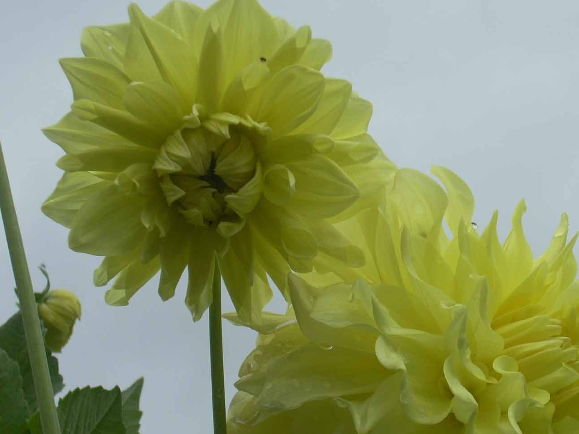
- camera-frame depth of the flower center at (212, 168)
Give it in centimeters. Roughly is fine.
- 55 cm.
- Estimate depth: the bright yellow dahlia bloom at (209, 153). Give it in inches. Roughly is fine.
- 21 in.
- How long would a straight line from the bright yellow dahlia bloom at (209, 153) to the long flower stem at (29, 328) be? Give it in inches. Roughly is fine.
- 4 in.
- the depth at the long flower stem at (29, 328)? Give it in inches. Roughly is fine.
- 23 in.
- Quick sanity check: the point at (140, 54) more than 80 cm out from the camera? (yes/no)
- No.
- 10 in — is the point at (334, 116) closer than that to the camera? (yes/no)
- No.
